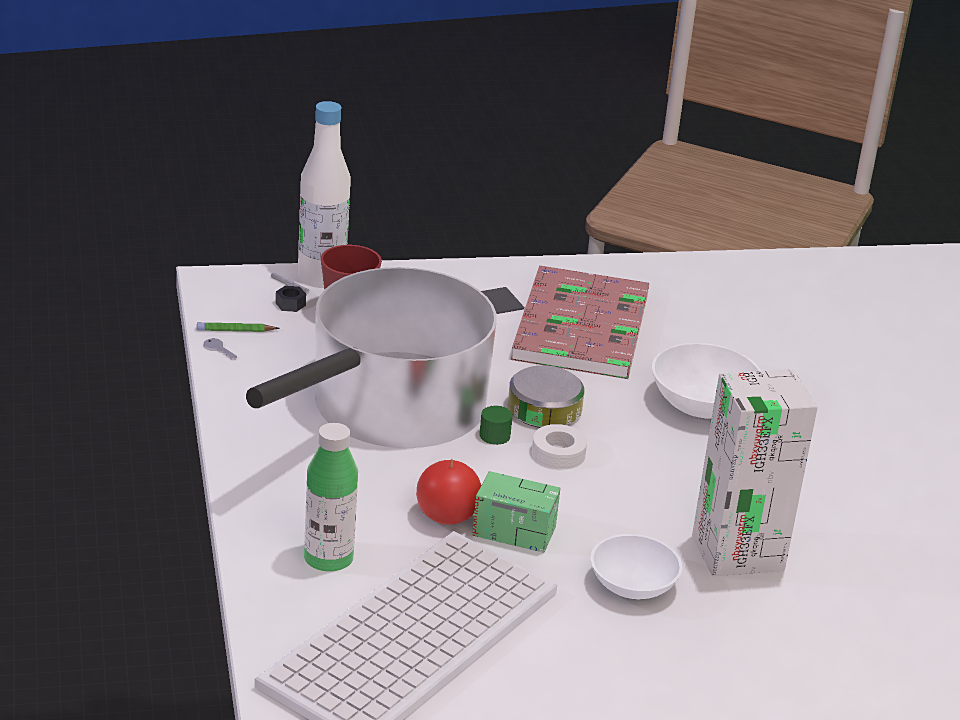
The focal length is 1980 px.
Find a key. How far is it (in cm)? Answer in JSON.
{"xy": [218, 347], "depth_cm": 230.6}
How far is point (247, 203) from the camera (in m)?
4.45
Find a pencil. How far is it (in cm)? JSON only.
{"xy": [234, 327], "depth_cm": 234.0}
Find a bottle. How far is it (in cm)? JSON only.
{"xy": [331, 501], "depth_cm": 193.0}
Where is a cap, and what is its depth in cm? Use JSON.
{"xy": [496, 425], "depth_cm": 217.4}
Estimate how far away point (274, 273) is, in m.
2.46
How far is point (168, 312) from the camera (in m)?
4.03
